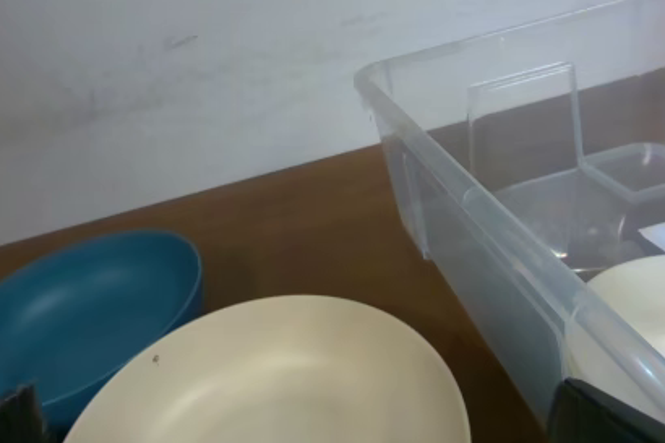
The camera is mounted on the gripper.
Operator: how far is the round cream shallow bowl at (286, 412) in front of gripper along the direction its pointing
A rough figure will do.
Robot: around 16cm
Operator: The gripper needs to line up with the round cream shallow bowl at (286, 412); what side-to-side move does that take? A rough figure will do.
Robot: left: 1cm
